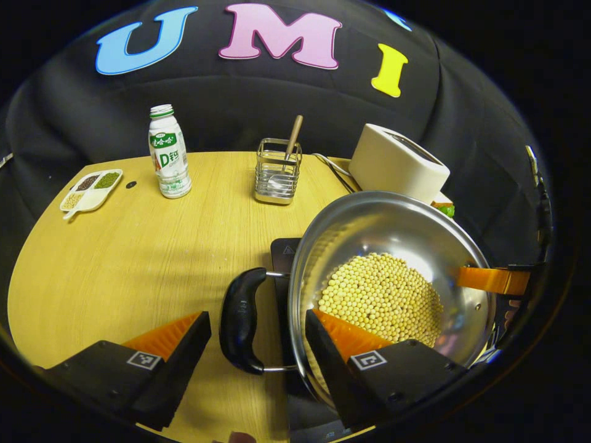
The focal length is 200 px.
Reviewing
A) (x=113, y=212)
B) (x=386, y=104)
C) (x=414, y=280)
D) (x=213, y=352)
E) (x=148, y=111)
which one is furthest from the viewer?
(x=386, y=104)

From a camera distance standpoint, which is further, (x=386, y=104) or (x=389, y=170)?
(x=386, y=104)

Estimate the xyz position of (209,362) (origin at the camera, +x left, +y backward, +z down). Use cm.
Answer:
(8.4, -14.9, 17.8)

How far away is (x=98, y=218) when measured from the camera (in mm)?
245

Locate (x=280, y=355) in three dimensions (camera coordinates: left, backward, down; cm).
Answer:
(0.8, -17.2, 16.9)

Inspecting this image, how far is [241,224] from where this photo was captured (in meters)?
0.315

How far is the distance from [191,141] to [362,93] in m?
0.584

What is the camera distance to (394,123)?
57.0cm

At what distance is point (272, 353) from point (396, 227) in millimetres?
234

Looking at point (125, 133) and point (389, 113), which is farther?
point (389, 113)

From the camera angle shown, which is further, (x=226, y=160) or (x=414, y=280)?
(x=226, y=160)

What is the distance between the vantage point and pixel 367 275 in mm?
223

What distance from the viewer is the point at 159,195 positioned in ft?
1.082

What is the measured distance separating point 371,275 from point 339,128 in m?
0.551

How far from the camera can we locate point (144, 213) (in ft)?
0.945

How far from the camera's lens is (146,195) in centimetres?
32.3

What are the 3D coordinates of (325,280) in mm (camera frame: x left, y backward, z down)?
(-35, -207, 72)

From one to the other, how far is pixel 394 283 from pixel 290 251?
0.145 m

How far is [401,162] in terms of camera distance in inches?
11.77

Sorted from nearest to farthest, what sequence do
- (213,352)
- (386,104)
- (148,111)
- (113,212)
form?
(213,352), (113,212), (148,111), (386,104)

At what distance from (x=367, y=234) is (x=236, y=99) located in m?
0.543

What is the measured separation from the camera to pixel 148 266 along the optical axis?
21.8cm

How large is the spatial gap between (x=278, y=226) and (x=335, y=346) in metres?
0.251
